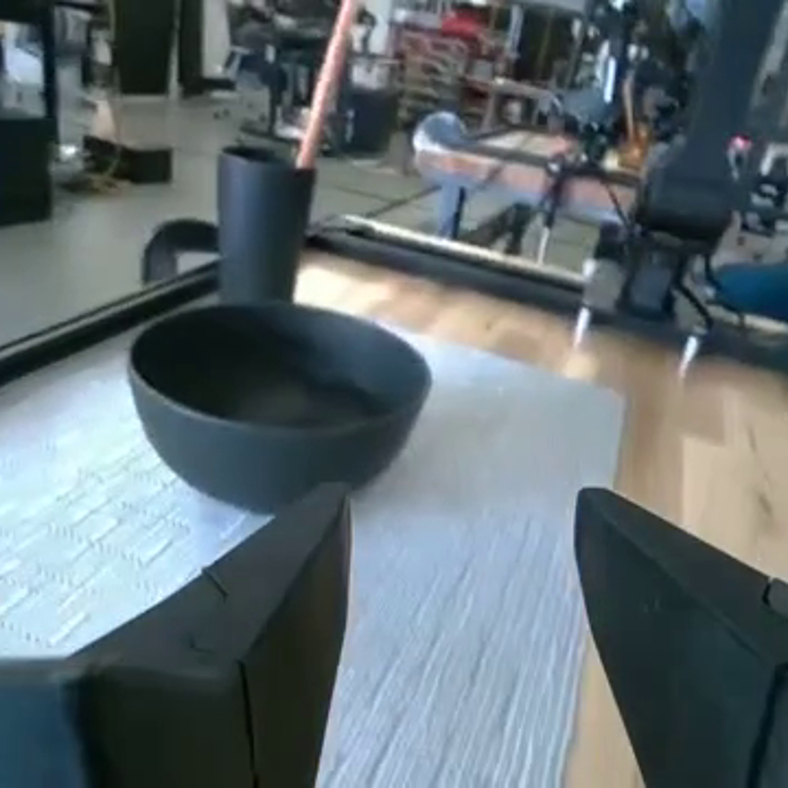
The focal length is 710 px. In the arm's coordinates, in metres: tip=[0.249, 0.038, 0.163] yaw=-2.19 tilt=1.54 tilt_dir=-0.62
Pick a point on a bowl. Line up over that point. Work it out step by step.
Bowl: pixel (281, 395)
Going straight down, the gripper lands: below the image
Offset right in the image ≈ -0.072 m
Offset up in the image ≈ 0.312 m
Image right, in the arm's axes = (cos(yaw), sin(yaw)) = (cos(-2.19), sin(-2.19)) = (-0.580, -0.814)
Image up, in the arm's axes = (-sin(yaw), cos(yaw)) = (0.814, -0.580)
Move = offset right × image right + offset up × image up = -0.072 × (-0.580, -0.814) + 0.312 × (0.814, -0.580) = (0.296, -0.122) m
Goal = tip + move = (0.249, 0.038) + (0.296, -0.122) = (0.545, -0.084) m
Length of the move = √(0.296² + (-0.122)²) = 0.320 m
Lined up before the move (within 0.02 m)? 0.320 ≥ 0.02, so no
